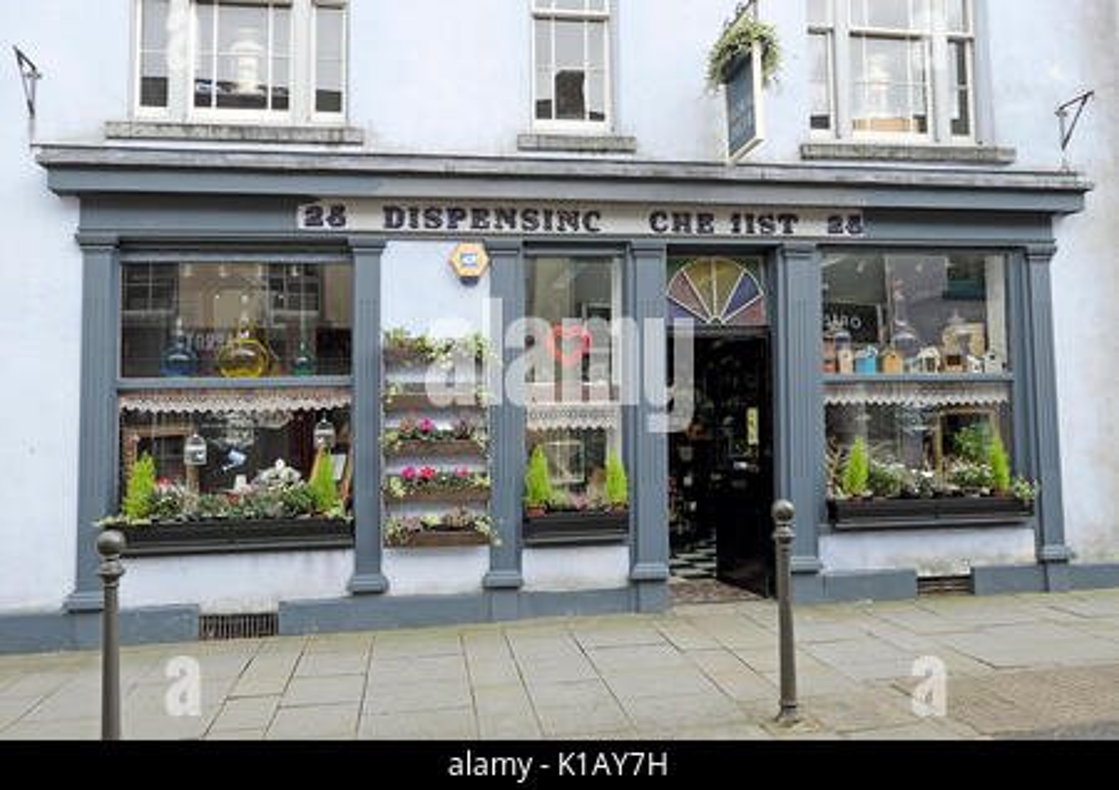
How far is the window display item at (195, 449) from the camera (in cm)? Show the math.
Endpoints: (195, 432), (195, 466)
Actual size ≈ 31.9 cm
Size in pixels = 466 - 432 = 34 px
Focal length ≈ 770 px
Distance = focal length * actual size / size in pixels = 770 * 31.9 / 34 = 722.4 cm
